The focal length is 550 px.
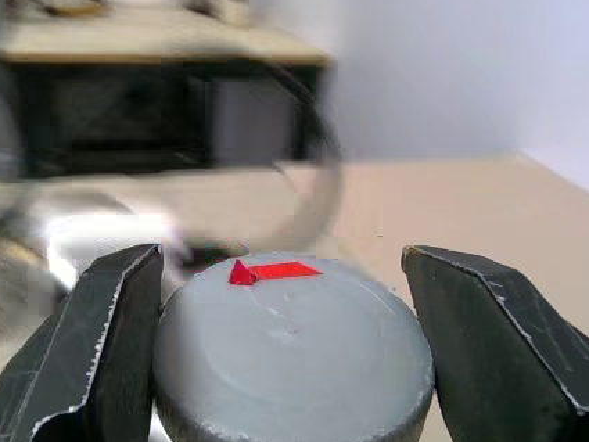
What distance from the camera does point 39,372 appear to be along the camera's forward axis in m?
0.061

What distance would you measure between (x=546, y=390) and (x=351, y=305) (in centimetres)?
3.8

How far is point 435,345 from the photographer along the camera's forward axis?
0.303 feet

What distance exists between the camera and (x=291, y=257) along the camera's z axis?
10.8 centimetres

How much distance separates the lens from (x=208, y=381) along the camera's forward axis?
8.0cm

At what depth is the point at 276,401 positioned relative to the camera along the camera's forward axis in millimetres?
78

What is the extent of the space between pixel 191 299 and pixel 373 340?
0.032 m

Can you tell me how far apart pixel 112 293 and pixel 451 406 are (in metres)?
0.054

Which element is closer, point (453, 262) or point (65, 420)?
point (65, 420)

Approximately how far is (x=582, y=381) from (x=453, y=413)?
2.5 cm

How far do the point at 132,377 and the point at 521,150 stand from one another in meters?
0.894

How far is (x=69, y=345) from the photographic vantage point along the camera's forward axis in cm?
6.4

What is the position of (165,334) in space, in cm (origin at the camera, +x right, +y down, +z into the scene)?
(-2.1, 1.9, 8.9)

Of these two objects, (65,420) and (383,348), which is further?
(383,348)

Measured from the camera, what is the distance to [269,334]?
3.51 inches

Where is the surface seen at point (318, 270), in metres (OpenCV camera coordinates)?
(0.004, 0.009, 0.105)

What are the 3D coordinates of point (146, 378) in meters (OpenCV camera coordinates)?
(-0.023, 0.024, 0.082)

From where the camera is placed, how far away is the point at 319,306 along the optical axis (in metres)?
0.096

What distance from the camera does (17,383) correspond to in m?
0.061
